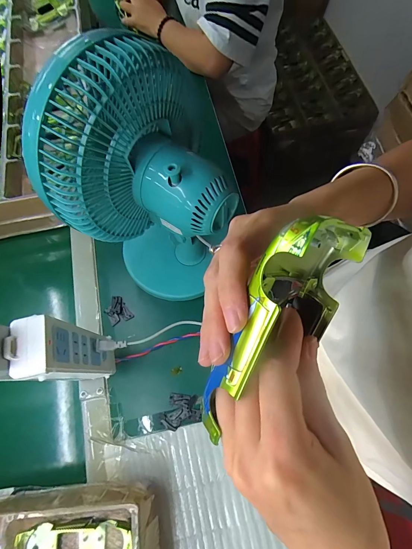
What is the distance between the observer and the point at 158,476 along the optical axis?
41.6 cm

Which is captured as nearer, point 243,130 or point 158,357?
point 158,357

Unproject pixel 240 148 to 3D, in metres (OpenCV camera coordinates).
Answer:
(0.135, -0.489, 1.109)

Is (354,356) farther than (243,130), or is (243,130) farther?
(243,130)

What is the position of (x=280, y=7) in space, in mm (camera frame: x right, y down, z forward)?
(189, -679, 729)

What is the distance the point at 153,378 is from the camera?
18.12 inches

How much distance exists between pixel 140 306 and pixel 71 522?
0.959ft

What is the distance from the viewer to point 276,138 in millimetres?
1184

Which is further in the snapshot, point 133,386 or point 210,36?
point 210,36

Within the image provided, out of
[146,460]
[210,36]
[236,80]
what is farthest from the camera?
[236,80]

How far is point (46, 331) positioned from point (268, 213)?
226 millimetres

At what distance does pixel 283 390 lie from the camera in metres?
0.13

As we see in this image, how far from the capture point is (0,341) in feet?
0.81

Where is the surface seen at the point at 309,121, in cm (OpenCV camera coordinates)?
(43.7, -64.7, 121.8)

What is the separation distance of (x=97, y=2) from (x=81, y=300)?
3.863 feet

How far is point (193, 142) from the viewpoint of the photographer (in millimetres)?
366

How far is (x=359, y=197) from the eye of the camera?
0.23 metres

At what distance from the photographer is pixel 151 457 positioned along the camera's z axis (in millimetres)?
425

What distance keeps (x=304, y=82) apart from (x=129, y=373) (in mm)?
1482

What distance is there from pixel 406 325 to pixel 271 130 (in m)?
1.17

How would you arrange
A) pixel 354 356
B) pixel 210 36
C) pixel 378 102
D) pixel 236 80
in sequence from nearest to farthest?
pixel 354 356
pixel 210 36
pixel 236 80
pixel 378 102

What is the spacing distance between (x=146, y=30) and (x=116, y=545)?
3.341 feet

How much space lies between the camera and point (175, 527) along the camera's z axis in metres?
0.39
